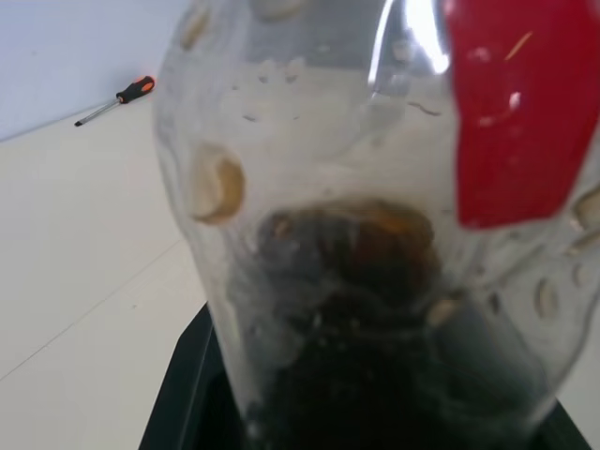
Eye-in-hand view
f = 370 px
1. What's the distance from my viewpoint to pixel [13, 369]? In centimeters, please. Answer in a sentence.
Pixel [13, 369] is at a depth of 22.0cm.
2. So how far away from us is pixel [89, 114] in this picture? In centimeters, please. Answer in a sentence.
The camera is separated from pixel [89, 114] by 57.1cm.
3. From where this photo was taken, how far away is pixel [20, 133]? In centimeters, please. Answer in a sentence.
Pixel [20, 133] has a depth from the camera of 53.3cm.
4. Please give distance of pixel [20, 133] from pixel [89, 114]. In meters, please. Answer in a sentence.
The straight-line distance between pixel [20, 133] and pixel [89, 114] is 0.098m.
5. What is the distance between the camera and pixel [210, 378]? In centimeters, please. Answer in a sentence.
Pixel [210, 378] has a depth from the camera of 6.3cm.
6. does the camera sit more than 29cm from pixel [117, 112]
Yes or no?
yes
